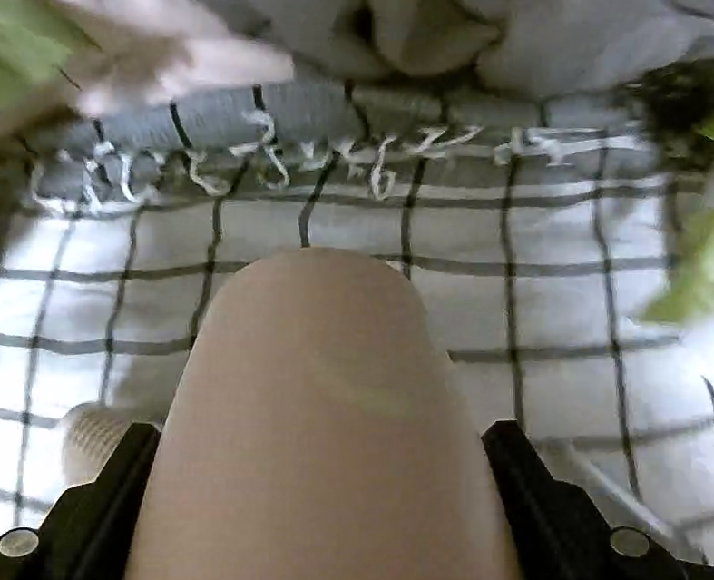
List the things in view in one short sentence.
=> There is a large smooth pinkish-tan object between two black gripper fingers, a checked cloth with a white fringe, grey fabric, some green items and a small beige ribbed object.
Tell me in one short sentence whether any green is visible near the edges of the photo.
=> Yes, there is green at the left and right edges.
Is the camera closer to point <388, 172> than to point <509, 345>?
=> no
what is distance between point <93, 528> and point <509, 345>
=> 25.1 cm
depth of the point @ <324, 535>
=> 7.3 cm
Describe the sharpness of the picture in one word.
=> Blurry
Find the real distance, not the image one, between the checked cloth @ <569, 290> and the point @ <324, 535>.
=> 26.7 cm
